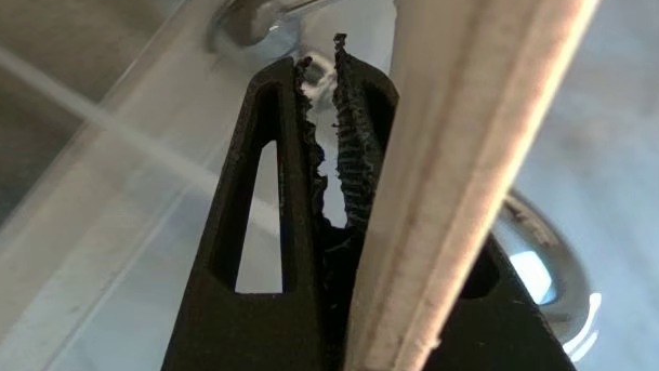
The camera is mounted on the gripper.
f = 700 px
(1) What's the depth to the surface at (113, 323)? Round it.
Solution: 57 cm
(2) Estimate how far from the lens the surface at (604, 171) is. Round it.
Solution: 60 cm
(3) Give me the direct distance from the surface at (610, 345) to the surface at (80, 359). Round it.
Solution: 42 cm
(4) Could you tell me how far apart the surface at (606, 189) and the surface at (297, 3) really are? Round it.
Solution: 30 cm
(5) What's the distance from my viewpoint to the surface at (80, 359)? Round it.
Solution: 57 cm
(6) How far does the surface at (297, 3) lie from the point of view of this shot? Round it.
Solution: 60 cm
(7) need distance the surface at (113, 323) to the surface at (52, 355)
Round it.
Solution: 5 cm
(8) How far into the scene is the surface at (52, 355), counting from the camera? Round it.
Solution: 56 cm
